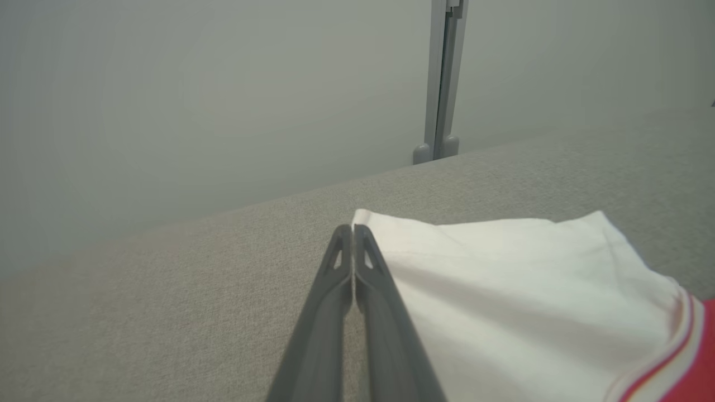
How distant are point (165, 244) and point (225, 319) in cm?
12.9

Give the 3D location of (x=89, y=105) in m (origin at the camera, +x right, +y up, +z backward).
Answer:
(-0.415, 0.171, -0.400)

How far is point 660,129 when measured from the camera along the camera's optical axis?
0.32 m

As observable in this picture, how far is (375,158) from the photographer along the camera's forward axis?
598 mm

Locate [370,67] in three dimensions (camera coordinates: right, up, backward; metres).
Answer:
(0.023, 0.265, -0.483)

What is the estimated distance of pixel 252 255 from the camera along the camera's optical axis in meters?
0.23

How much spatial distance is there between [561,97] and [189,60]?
77.6cm

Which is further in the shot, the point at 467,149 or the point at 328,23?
the point at 467,149

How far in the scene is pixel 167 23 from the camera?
36.9 cm

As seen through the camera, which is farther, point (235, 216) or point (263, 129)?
point (263, 129)

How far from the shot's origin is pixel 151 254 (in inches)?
9.63

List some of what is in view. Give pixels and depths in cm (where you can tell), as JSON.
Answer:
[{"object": "sleeve", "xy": [503, 291]}, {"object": "grey upright post", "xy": [444, 84], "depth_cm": 54.9}]

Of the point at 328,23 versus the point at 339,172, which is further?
the point at 339,172

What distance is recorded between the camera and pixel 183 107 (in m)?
0.44

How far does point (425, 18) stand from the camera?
0.46 meters

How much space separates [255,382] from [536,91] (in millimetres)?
749

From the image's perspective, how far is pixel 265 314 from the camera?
0.18 meters

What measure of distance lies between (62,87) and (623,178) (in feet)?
2.35
